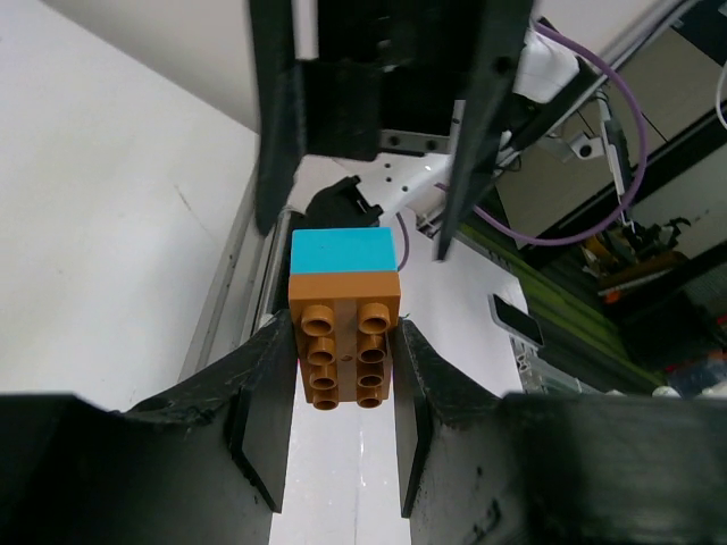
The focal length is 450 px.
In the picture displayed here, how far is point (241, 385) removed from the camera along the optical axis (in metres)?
0.085

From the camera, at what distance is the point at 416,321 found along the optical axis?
28.58 inches

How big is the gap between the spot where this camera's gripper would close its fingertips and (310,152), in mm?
131

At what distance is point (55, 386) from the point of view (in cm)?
36.4

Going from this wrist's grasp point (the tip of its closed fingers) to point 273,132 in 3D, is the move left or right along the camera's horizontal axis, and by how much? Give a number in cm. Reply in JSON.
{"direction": "left", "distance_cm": 3.2}

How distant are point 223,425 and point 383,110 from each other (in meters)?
0.200

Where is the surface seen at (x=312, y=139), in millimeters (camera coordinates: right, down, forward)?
(-27, -74, 240)

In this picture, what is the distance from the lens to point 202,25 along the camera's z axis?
2.224 feet

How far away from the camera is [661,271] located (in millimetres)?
4155

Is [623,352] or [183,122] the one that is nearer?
[183,122]

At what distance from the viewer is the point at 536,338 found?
3.079ft

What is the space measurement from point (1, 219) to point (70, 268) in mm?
73

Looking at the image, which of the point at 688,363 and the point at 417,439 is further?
the point at 688,363

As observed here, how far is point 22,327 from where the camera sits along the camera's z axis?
1.224 feet

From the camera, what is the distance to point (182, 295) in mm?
489

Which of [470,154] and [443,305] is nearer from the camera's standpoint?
[470,154]

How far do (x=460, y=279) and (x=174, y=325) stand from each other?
1.924 ft

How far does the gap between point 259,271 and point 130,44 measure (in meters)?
0.443

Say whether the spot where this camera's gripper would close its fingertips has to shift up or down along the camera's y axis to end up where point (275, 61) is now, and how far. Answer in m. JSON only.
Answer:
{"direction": "up", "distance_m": 0.108}

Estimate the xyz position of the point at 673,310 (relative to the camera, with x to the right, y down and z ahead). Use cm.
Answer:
(277.7, 30.4, 396.0)

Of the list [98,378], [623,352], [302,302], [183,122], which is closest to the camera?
[302,302]

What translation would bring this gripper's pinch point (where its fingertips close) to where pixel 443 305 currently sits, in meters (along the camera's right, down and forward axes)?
(0.150, 0.036, 0.652)

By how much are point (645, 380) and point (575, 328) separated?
98.9cm

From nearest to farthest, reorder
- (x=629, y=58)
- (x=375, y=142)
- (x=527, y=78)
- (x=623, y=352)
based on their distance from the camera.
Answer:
(x=375, y=142) < (x=527, y=78) < (x=629, y=58) < (x=623, y=352)

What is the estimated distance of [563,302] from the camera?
373.1cm

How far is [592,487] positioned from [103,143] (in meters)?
0.636

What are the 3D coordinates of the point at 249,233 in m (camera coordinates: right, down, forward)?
(-0.158, -0.060, 0.619)
